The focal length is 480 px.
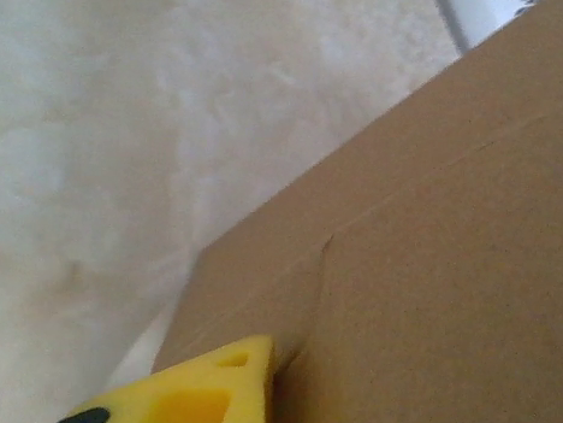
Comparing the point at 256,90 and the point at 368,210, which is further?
the point at 256,90

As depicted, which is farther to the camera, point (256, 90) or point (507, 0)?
point (507, 0)

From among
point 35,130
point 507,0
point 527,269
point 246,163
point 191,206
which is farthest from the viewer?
point 507,0

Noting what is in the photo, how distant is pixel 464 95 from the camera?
11.0 cm

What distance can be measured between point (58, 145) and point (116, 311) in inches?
2.30

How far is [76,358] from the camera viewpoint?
151 mm

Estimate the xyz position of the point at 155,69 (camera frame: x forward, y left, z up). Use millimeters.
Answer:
(191, 51, 57)

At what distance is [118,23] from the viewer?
18.3 cm

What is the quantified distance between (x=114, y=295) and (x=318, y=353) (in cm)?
9.5

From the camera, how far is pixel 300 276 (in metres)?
0.12

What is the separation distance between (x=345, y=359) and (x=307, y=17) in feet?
0.75

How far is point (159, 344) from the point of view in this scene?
17.1 centimetres

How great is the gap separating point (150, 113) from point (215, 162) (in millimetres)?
33

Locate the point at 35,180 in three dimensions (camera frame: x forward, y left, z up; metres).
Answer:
(0.152, 0.078, 0.010)

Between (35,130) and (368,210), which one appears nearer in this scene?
(368,210)

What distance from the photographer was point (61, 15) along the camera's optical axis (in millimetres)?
168

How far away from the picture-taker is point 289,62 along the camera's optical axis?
0.817ft

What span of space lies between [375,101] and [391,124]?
0.18 meters

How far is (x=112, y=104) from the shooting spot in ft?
0.57

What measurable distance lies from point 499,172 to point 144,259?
128mm

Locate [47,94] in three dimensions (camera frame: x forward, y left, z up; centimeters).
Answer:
(16.0, 7.8, 3.9)

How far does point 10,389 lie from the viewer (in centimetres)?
13.8

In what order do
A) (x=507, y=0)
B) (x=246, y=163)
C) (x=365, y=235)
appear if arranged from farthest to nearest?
(x=507, y=0) > (x=246, y=163) > (x=365, y=235)
